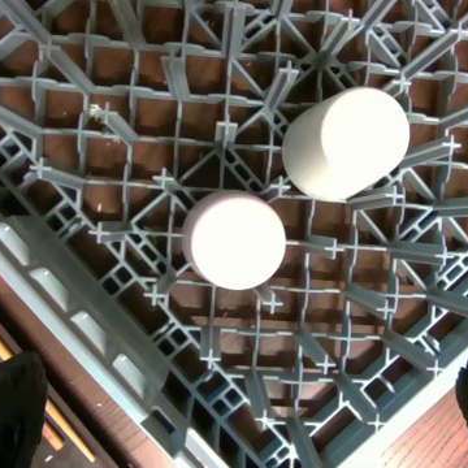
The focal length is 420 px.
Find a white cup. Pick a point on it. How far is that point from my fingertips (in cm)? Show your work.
Where the fingertips would meet: pixel (244, 387), depth ≈ 9.5 cm
White cup: pixel (346, 138), depth ≈ 25.8 cm
Ahead = object depth - fingertip depth = 25.8 - 9.5 = 16.3 cm
Right of the fingertips ≈ 6.2 cm
Down from the fingertips ≈ -9.2 cm
Distance = sqrt(ahead^2 + right^2 + down^2) = sqrt(16.3^2 + 6.2^2 + (-9.2)^2) = 19.7 cm
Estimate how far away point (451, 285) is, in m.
0.368
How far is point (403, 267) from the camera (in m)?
0.360
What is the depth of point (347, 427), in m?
0.369
